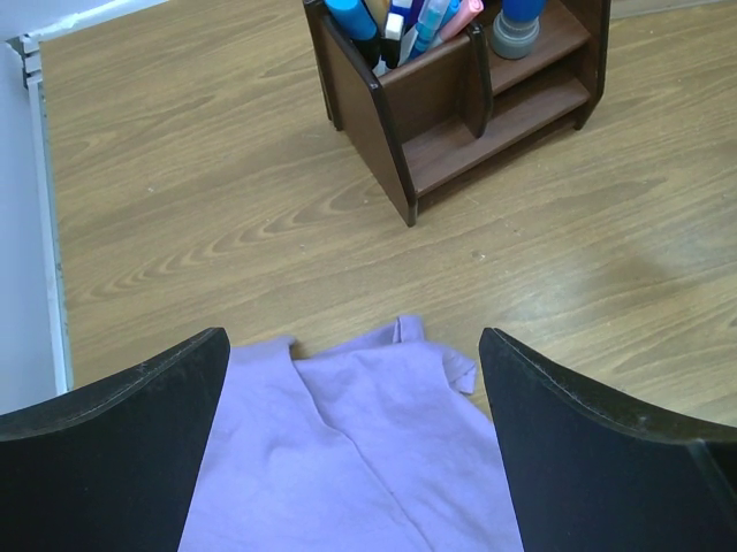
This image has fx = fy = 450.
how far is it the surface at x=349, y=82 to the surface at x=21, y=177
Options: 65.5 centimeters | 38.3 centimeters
38.3 centimeters

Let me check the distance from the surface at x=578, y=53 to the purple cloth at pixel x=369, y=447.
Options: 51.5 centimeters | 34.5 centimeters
34.5 centimeters

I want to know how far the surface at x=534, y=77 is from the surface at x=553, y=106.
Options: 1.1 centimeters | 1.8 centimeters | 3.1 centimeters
3.1 centimeters

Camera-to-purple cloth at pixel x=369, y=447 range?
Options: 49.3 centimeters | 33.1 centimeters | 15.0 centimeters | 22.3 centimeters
33.1 centimeters

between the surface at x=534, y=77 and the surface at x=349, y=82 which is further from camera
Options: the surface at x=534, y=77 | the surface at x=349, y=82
the surface at x=534, y=77

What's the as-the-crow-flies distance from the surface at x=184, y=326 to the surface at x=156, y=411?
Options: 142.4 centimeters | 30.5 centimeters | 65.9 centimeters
30.5 centimeters

